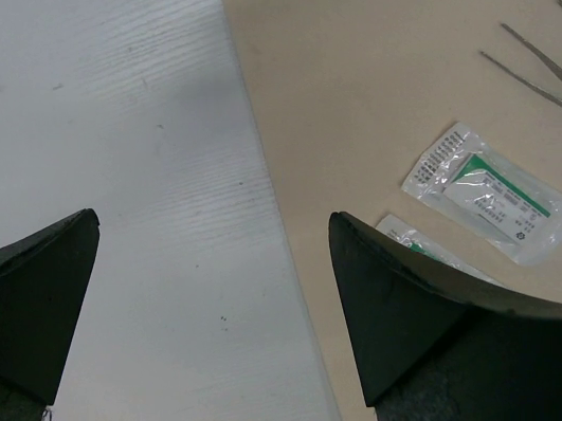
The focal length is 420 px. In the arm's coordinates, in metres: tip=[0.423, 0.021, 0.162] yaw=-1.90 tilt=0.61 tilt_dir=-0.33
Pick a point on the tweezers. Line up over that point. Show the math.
Tweezers: pixel (554, 69)
Where the gripper would land: (224, 139)
Offset right in the image ≈ 0.218 m
Offset up in the image ≈ 0.049 m
Image right, in the arm's axes = (cos(yaw), sin(yaw)) = (cos(-1.90), sin(-1.90)) = (-0.323, -0.946)
Image up, in the arm's axes = (-sin(yaw), cos(yaw)) = (0.946, -0.323)
Move = offset right · image right + offset up · image up = 0.218 · (-0.323, -0.946) + 0.049 · (0.946, -0.323) = (-0.024, -0.222) m
Target = tip + move = (0.423, 0.021) + (-0.024, -0.222) = (0.399, -0.201) m
Distance to move = √((-0.024)² + (-0.222)²) = 0.223 m
Lined up already (within 0.02 m)? 0.223 ≥ 0.02, so no
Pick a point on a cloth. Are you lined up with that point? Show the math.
Cloth: pixel (358, 51)
Where the gripper would land: (224, 139)
Offset right in the image ≈ 0.087 m
Offset up in the image ≈ 0.059 m
Image right, in the arm's axes = (cos(yaw), sin(yaw)) = (cos(-1.90), sin(-1.90)) = (-0.323, -0.946)
Image up, in the arm's axes = (-sin(yaw), cos(yaw)) = (0.946, -0.323)
Move = offset right · image right + offset up · image up = 0.087 · (-0.323, -0.946) + 0.059 · (0.946, -0.323) = (0.028, -0.101) m
Target = tip + move = (0.423, 0.021) + (0.028, -0.101) = (0.451, -0.080) m
Distance to move = √(0.028² + (-0.101)²) = 0.105 m
Lined up (within 0.02 m)? 0.105 ≥ 0.02, so no
